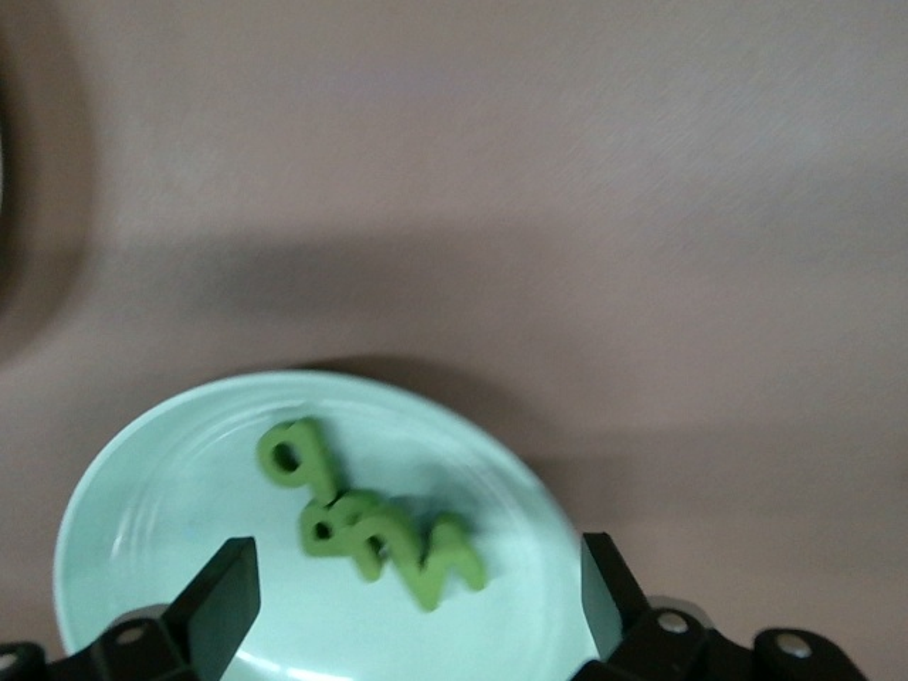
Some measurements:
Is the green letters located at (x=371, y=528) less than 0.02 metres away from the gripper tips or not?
Nope
